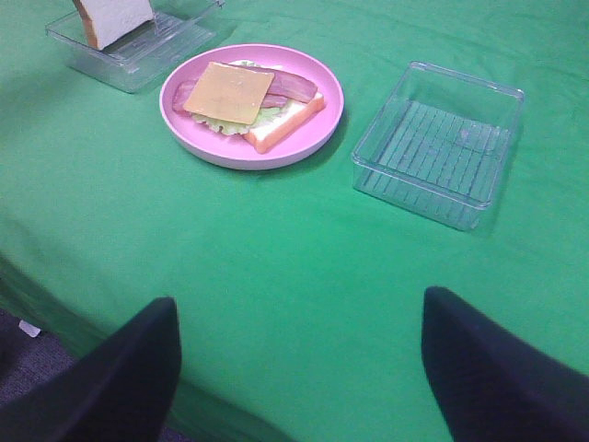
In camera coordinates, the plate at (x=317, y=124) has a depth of 518 mm.
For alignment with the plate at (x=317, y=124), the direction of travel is right.
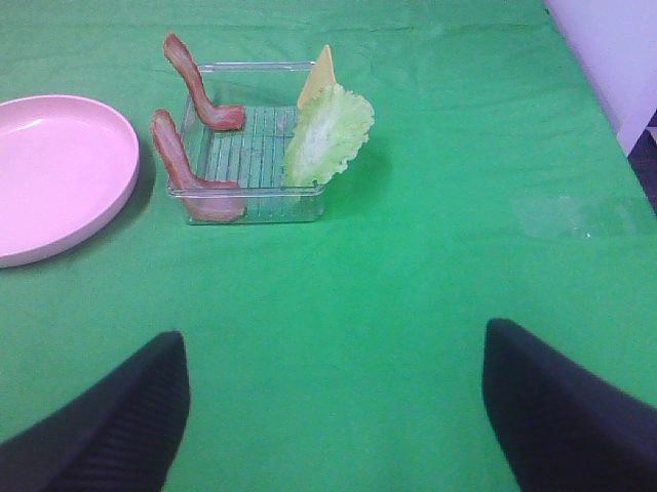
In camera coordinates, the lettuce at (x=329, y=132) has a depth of 448 mm.
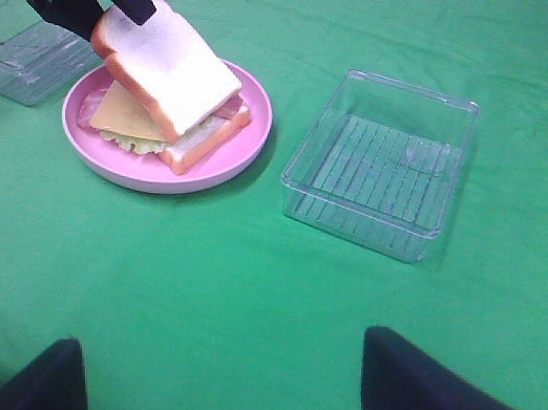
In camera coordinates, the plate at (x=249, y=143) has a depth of 512 mm.
